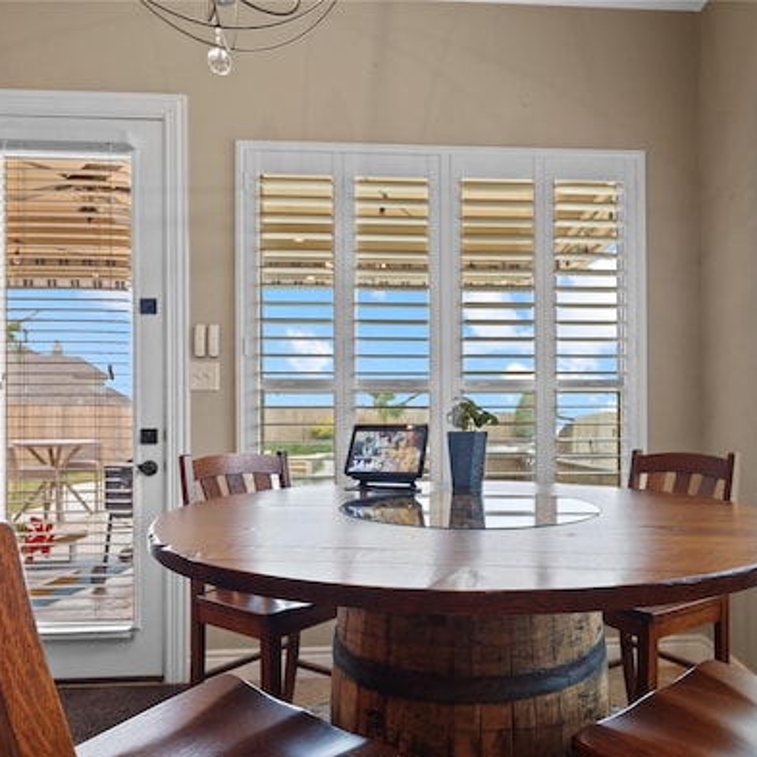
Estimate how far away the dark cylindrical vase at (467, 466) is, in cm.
187.8
